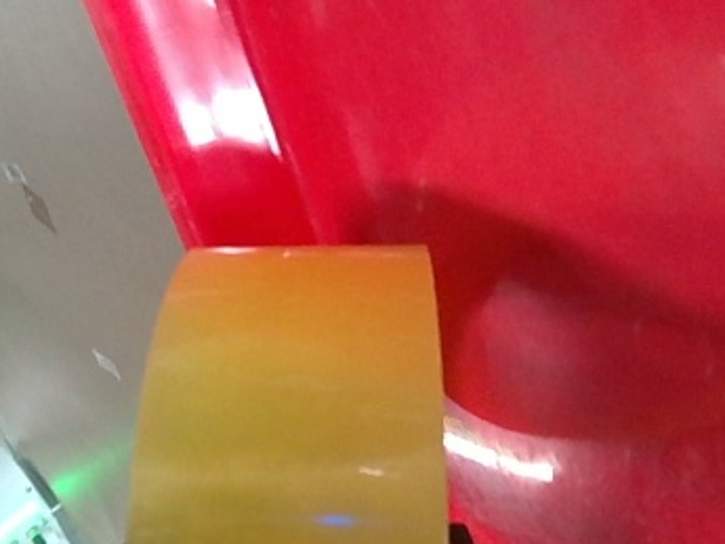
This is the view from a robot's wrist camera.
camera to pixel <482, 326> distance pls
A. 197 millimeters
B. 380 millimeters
A.
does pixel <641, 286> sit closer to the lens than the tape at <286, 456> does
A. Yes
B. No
B.
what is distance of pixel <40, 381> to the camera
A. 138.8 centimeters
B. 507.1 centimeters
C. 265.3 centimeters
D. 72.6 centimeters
D.
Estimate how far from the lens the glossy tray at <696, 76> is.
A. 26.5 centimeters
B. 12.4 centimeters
B.
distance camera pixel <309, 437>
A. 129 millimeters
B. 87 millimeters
A.
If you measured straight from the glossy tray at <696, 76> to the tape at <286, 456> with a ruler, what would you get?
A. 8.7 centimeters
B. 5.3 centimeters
A.
